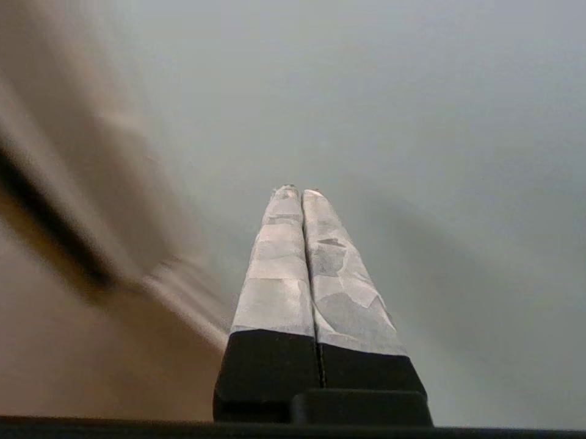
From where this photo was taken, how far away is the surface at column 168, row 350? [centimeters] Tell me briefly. Roughly 92.8 centimeters.
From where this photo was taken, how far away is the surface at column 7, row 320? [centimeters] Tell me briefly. Roughly 99.7 centimeters.
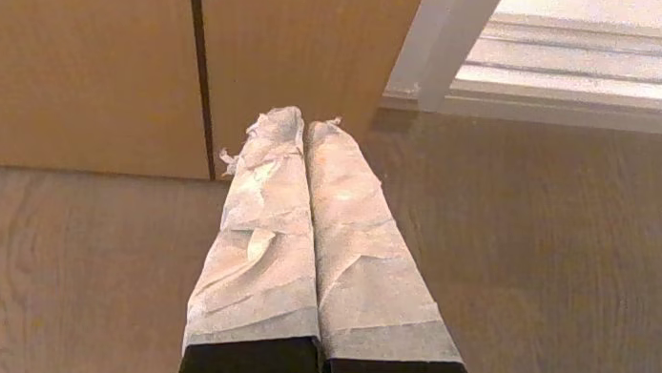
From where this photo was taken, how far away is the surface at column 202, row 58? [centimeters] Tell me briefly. Roughly 50.7 centimeters.
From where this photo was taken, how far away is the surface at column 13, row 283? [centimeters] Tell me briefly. Roughly 67.1 centimeters.
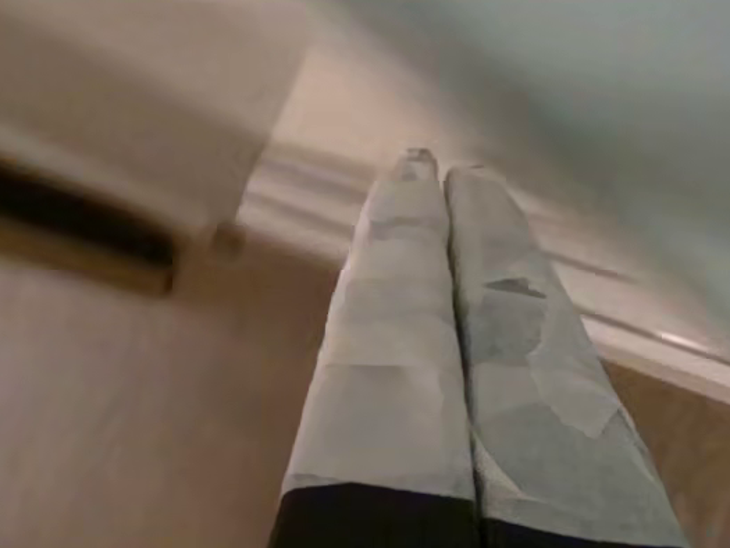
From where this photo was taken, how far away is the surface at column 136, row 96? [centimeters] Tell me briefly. Roughly 88.0 centimeters.
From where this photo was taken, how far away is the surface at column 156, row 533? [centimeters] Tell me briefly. Roughly 109.7 centimeters.
